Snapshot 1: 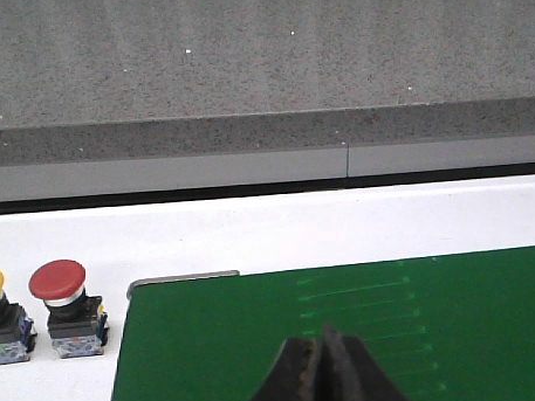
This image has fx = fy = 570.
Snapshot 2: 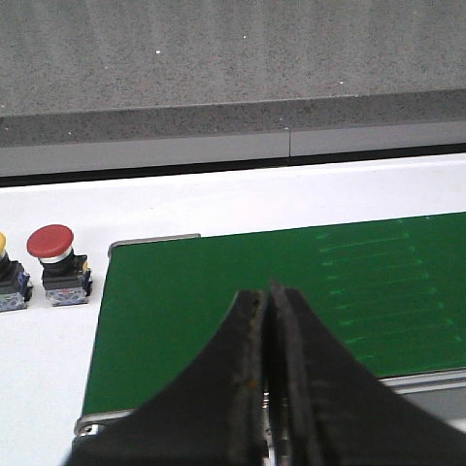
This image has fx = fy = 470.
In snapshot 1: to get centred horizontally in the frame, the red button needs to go right.
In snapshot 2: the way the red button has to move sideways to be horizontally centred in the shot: right.
